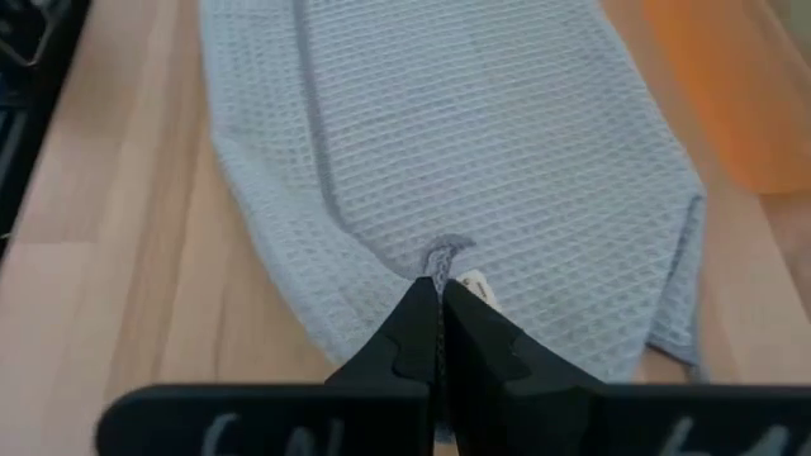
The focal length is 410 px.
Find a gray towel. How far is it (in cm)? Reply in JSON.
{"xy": [432, 122], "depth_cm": 24.2}
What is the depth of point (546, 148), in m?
0.239
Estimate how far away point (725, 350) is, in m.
0.204
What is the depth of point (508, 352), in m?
0.064
